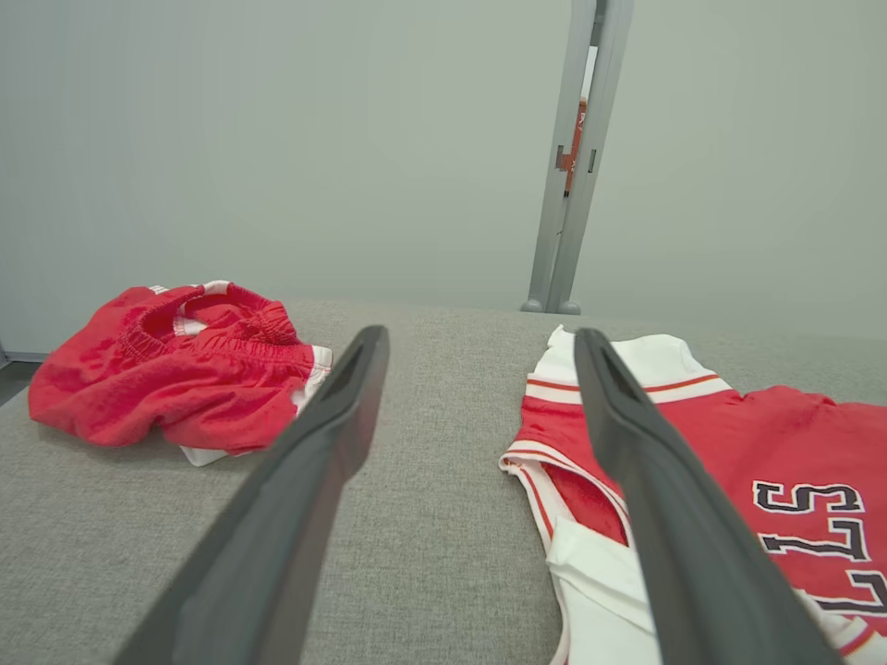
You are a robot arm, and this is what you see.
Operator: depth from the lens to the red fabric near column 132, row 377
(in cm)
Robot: about 25 cm
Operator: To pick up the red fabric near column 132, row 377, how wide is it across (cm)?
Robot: about 17 cm
